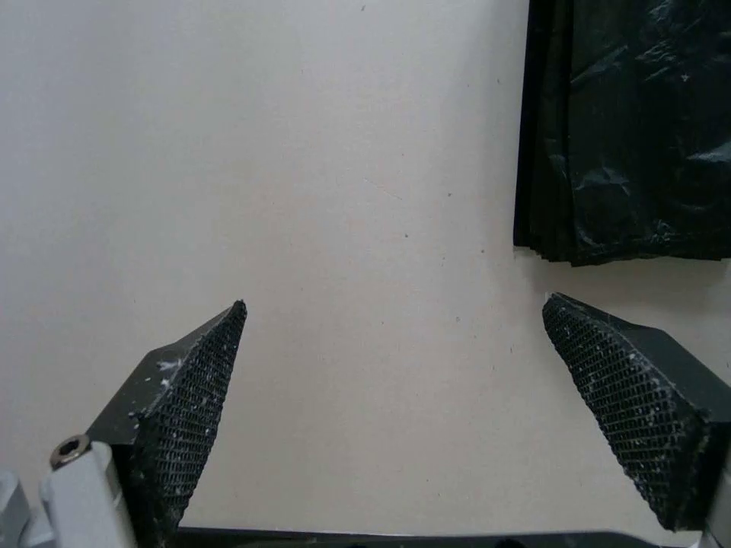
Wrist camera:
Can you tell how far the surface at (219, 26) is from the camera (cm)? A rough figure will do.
Maybe 51 centimeters.
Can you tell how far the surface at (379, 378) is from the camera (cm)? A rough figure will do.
Maybe 56 centimeters.
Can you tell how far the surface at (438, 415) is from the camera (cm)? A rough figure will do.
Maybe 56 centimeters.
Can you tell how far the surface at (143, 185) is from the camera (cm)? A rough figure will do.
Maybe 56 centimeters.
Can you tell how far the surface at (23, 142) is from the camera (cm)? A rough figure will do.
Maybe 57 centimeters.
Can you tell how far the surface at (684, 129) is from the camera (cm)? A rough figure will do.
Maybe 40 centimeters.
